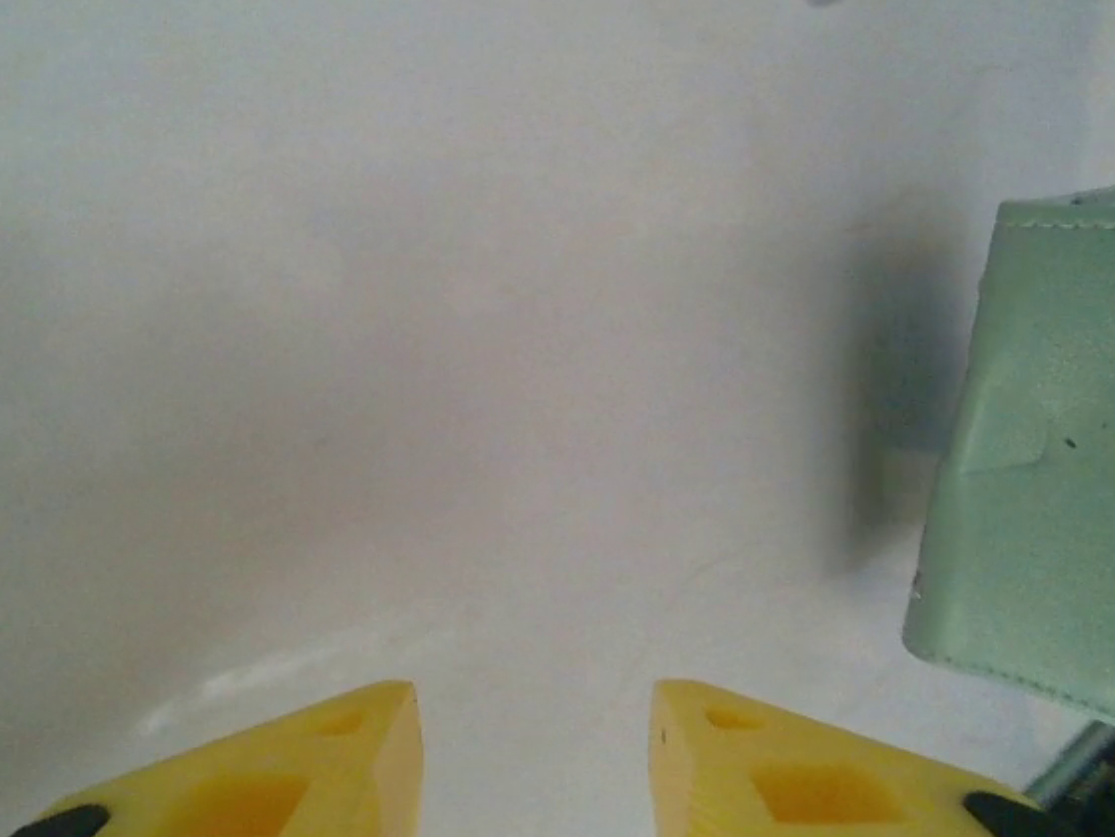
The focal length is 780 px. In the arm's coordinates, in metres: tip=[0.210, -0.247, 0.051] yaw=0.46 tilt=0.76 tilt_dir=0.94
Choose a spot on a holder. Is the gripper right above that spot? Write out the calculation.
Holder: pixel (1058, 547)
Where the gripper would land: (382, 632)
Offset right in the image ≈ 0.114 m
Offset up in the image ≈ 0.004 m
Image right, in the arm's axes = (cos(yaw), sin(yaw)) = (cos(0.46), sin(0.46)) = (0.896, 0.444)
Image up, in the arm's axes = (-sin(yaw), cos(yaw)) = (-0.444, 0.896)
Move = offset right × image right + offset up × image up = 0.114 × (0.896, 0.444) + 0.004 × (-0.444, 0.896) = (0.100, 0.054) m
New position = tip + move = (0.210, -0.247) + (0.100, 0.054) = (0.310, -0.193) m
Length of the move = √(0.100² + 0.054²) = 0.114 m
Lined up (within 0.02 m)? 0.114 ≥ 0.02, so no
